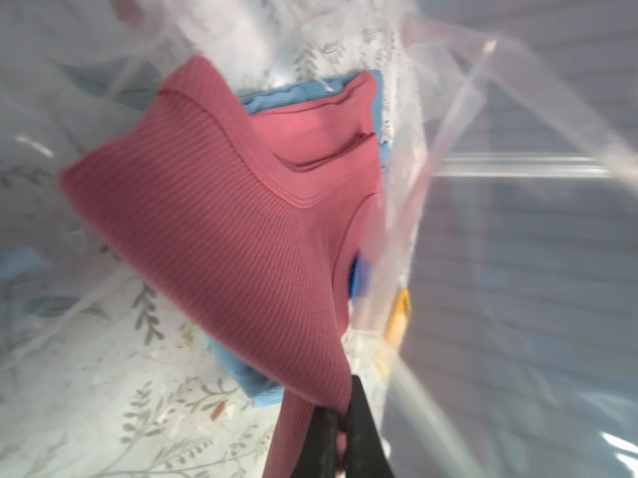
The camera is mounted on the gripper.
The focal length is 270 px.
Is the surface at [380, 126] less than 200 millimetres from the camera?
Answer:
no
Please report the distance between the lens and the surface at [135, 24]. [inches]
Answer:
About 4.2 inches.
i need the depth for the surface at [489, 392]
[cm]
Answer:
Somewhere near 47.8 centimetres.
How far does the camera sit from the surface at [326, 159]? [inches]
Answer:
7.7 inches or so.
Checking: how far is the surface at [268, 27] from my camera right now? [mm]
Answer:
Estimated at 160 millimetres.
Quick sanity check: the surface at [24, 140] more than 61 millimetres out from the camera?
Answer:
yes
